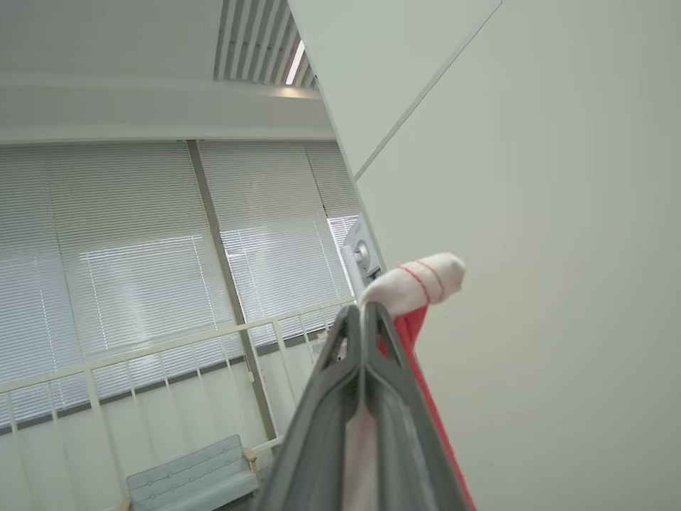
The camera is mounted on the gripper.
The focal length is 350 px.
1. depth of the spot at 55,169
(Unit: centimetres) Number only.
255
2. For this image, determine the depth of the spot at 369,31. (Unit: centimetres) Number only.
91
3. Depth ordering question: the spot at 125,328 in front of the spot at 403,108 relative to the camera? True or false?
false
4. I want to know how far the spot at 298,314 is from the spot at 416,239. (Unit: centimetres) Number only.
207
